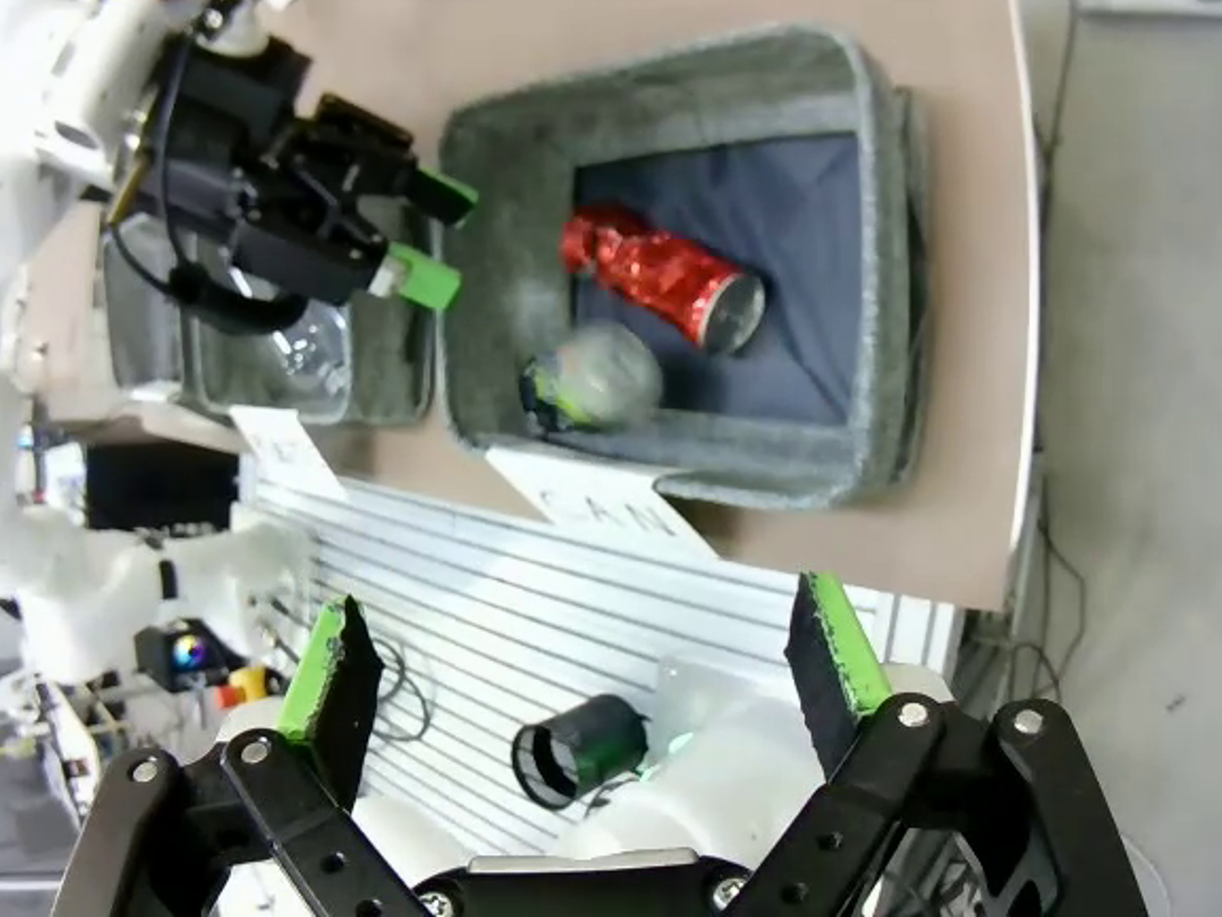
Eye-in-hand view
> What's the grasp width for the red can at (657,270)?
Approximately 0.046 meters.
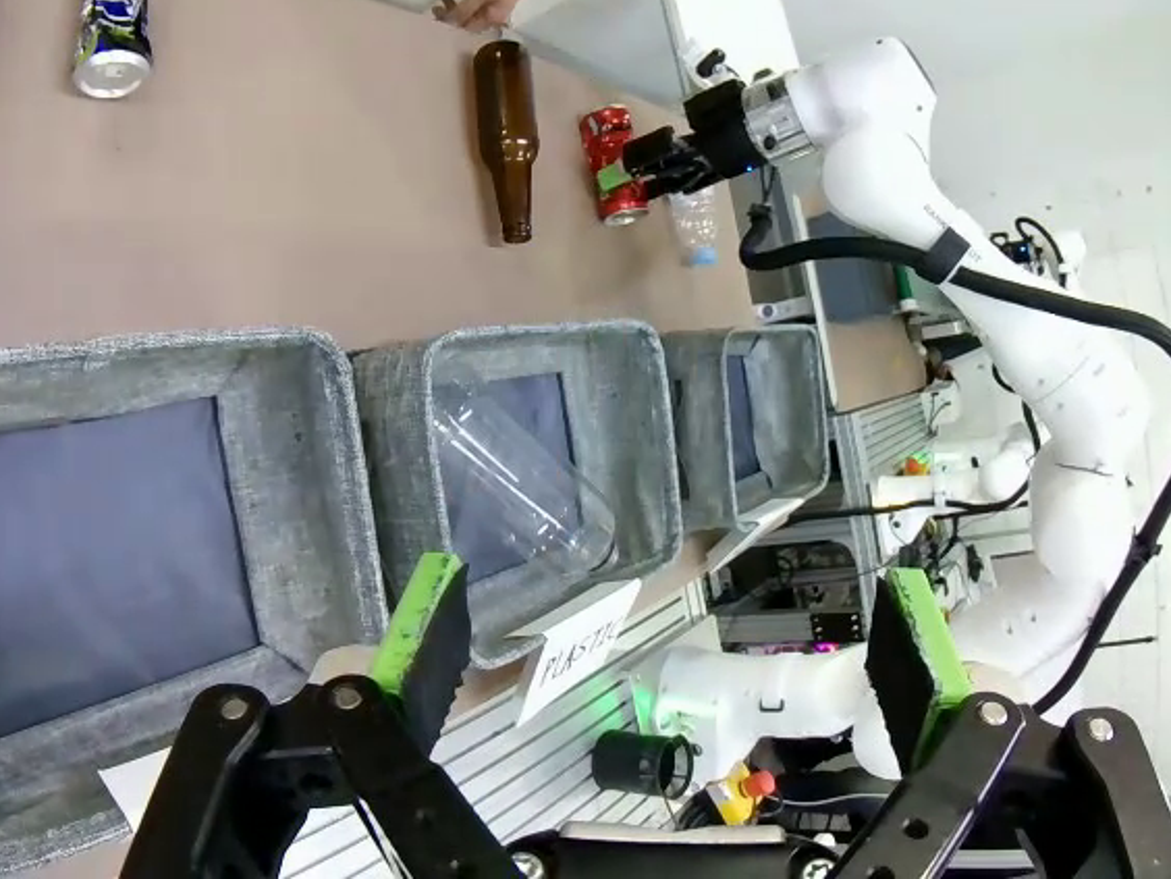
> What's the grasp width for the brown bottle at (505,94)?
Approximately 0.053 meters.
